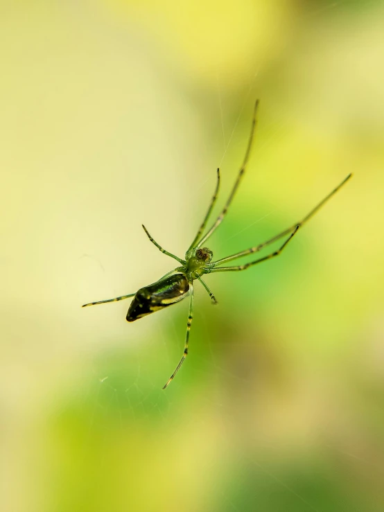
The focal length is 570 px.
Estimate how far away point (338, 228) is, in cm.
8.7
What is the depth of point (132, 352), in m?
0.088
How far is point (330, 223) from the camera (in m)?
0.087
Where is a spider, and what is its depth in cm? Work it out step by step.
Pixel: (203, 260)
Edge pixels: (128, 320), (351, 174)
Apparent size = sqrt((351 - 128)^2 + (320 - 174)^2) = 267 px
Actual size: about 2.8 cm
Depth = focal length * actual size / apparent size = 570 * 2.8 / 267 = 6.0 cm
